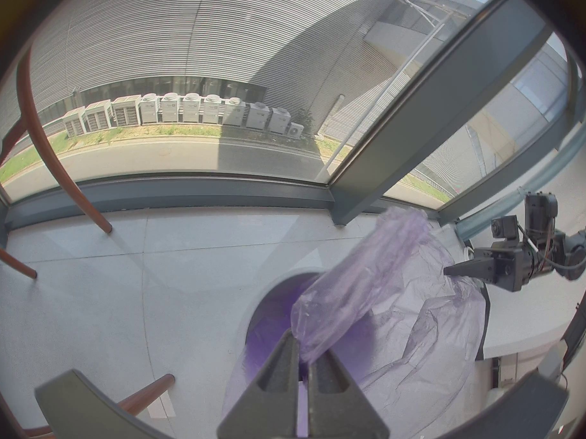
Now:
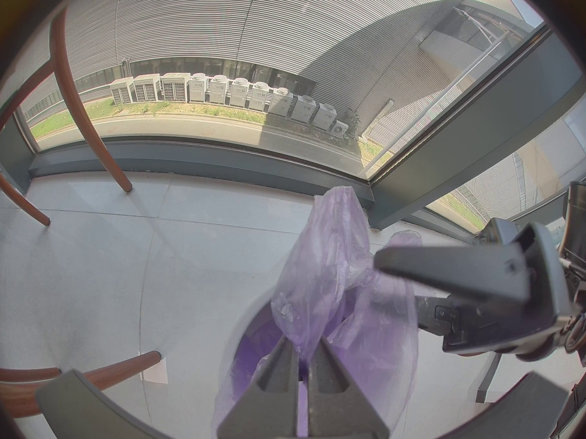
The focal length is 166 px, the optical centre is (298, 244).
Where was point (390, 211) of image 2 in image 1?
[351, 206]
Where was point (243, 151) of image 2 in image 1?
[210, 177]
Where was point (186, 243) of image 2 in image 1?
[175, 271]
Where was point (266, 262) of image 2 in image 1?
[249, 274]
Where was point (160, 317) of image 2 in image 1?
[165, 343]
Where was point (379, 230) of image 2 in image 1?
[344, 226]
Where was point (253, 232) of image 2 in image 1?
[232, 249]
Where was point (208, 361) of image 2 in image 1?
[217, 372]
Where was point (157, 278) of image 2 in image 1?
[155, 308]
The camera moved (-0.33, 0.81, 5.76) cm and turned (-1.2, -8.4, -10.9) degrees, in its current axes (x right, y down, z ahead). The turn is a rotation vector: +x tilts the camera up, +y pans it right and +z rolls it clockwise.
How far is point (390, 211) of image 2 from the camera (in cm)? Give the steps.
Match in image 1: (351, 206)
Lens distortion: too large to triangulate
Estimated depth: about 47.6 cm
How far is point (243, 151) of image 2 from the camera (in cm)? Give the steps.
Match in image 1: (210, 177)
Lens distortion: too large to triangulate
Estimated depth: about 41.4 cm
